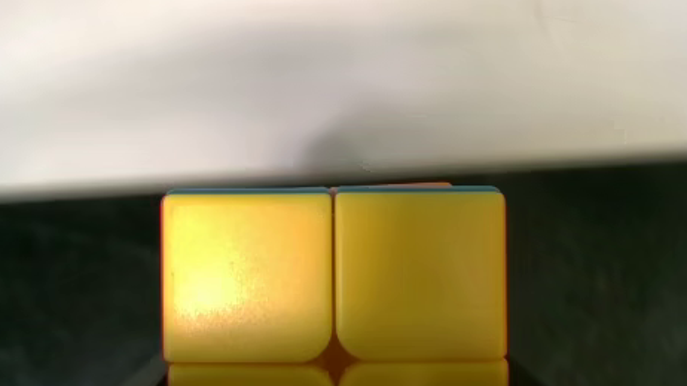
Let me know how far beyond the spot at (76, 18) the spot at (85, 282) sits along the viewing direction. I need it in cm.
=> 6.0
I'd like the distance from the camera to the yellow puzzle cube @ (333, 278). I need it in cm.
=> 7.1
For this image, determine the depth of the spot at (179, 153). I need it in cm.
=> 17.6
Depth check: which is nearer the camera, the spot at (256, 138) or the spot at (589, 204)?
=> spot at (256, 138)
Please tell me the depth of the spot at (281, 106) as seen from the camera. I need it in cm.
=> 18.4
